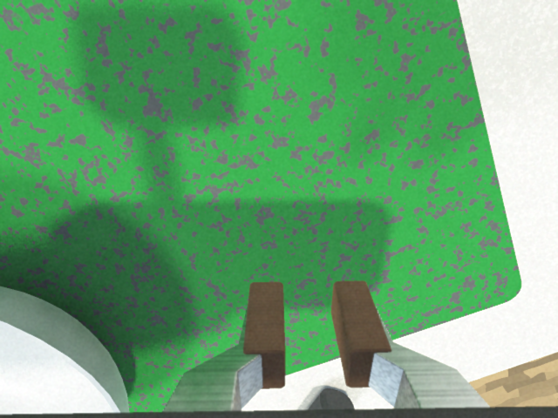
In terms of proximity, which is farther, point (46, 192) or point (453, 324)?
point (453, 324)

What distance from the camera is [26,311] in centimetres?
13.8

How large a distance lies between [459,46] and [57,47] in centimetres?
15.0

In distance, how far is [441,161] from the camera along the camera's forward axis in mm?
142

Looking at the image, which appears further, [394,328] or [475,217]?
[394,328]

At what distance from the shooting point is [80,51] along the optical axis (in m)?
0.124

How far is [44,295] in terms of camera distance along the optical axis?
0.177 meters

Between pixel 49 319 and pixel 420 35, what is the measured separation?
0.190 meters

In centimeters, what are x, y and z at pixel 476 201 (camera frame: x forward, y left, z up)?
(15.0, -9.1, 0.3)

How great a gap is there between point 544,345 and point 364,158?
6.49 inches

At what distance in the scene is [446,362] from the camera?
20.0 centimetres

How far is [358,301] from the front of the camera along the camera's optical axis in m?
0.099

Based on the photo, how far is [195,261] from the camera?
16.7 centimetres

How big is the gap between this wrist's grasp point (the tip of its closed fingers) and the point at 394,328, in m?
0.101

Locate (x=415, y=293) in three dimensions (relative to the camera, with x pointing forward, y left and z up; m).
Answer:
(0.175, -0.073, -0.045)

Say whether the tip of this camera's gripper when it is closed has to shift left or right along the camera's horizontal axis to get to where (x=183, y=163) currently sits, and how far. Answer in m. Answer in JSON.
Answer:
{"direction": "left", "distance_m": 0.051}

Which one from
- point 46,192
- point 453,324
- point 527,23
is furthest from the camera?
point 453,324

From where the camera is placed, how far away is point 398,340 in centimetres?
19.2

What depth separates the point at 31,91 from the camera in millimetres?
130

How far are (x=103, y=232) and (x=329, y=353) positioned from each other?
0.143 meters

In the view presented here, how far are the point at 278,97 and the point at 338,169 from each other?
0.040m

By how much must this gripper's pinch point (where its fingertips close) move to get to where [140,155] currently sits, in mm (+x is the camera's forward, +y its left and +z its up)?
(30, 69, 54)

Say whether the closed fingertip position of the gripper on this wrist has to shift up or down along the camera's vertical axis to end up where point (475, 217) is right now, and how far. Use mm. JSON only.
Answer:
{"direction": "up", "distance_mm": 26}

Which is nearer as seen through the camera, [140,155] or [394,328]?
[140,155]

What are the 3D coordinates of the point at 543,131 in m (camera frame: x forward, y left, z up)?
(0.136, -0.110, 0.032)

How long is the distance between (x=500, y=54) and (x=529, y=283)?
0.119 meters

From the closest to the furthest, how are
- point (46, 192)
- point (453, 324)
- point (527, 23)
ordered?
point (527, 23), point (46, 192), point (453, 324)
